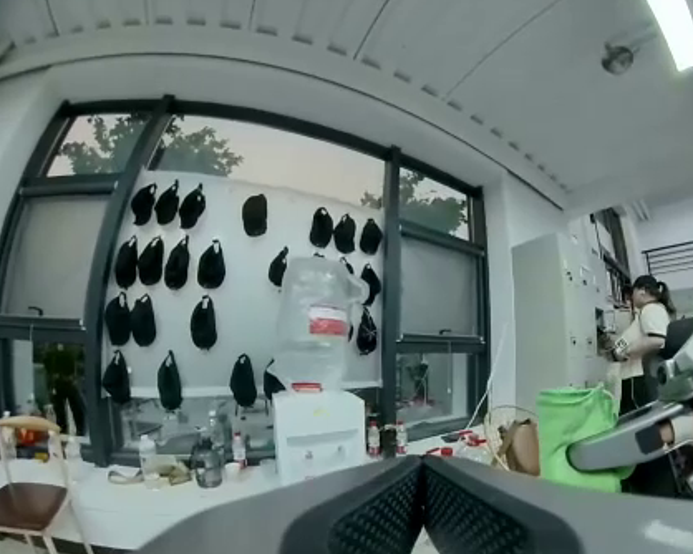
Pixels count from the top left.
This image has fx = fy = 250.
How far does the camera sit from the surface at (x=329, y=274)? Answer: around 914 mm
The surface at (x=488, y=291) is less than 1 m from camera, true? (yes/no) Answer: no
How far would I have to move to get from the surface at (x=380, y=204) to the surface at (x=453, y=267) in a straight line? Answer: around 739 mm
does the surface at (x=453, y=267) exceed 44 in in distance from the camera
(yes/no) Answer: yes
